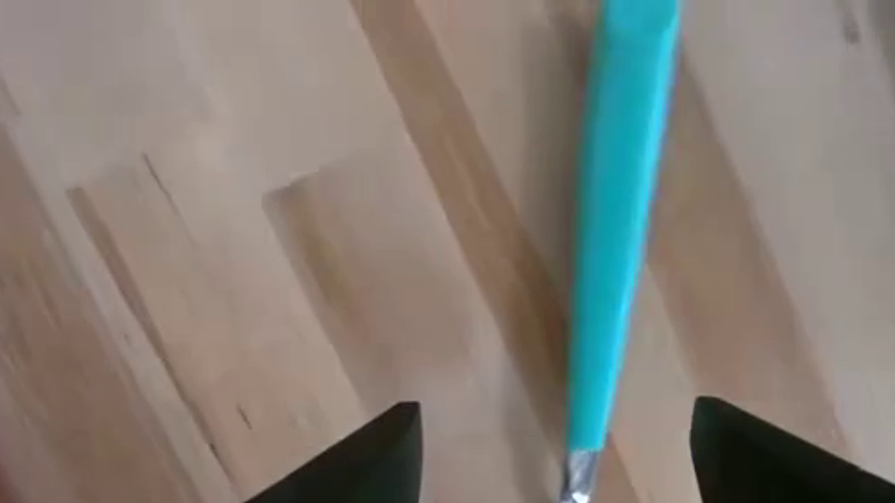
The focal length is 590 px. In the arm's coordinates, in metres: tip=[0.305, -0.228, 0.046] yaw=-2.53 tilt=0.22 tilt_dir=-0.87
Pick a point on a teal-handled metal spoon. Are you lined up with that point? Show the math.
Teal-handled metal spoon: at (607, 269)
Where the gripper would land: (540, 364)
Offset right in the picture ≈ 0.015 m
Offset up in the picture ≈ 0.027 m
Picture right, in the arm's axes = (cos(yaw), sin(yaw)) = (cos(-2.53), sin(-2.53)) = (-0.819, -0.574)
Picture up, in the arm's axes = (-sin(yaw), cos(yaw)) = (0.574, -0.819)
Move = offset right * picture right + offset up * picture up = 0.015 * (-0.819, -0.574) + 0.027 * (0.574, -0.819) = (0.003, -0.031) m
New position = tip + move = (0.305, -0.228) + (0.003, -0.031) = (0.308, -0.259) m
Distance to move = sqrt(0.003^2 + (-0.031)^2) = 0.031 m
Lined up (within 0.02 m)? 0.031 >= 0.02, so no
